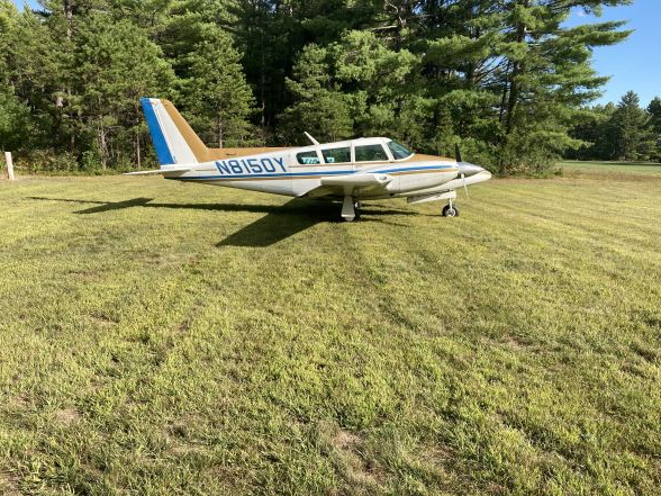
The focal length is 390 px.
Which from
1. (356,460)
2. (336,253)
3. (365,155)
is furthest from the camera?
(365,155)

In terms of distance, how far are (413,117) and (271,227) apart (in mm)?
21097

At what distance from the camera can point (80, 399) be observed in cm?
288

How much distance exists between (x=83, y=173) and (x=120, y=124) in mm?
4873

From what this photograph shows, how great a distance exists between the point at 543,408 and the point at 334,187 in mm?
6530

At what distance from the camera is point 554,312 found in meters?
4.39

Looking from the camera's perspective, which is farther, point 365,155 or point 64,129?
point 64,129

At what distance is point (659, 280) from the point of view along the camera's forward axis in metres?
5.43

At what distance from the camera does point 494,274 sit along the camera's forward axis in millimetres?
5658

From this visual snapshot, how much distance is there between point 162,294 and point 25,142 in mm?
29924

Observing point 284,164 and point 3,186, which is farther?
point 3,186

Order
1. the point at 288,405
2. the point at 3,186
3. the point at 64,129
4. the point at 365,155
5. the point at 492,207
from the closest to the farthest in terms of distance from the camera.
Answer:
the point at 288,405
the point at 365,155
the point at 492,207
the point at 3,186
the point at 64,129

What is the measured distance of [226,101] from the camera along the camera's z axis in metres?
29.4

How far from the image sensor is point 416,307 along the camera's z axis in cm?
453

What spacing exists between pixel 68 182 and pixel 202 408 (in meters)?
19.4

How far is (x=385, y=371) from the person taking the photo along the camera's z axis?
10.6 ft

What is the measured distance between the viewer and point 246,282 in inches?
211

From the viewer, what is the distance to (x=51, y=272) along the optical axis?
568 cm

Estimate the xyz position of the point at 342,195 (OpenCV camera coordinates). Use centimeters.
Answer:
(30, -133, 992)

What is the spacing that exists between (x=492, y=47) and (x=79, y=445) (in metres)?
28.4

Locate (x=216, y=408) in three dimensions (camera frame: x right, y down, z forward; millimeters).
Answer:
(-804, 1137, 2780)

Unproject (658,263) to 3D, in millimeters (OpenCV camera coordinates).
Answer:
(5258, 256, 6214)

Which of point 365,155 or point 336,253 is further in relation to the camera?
point 365,155
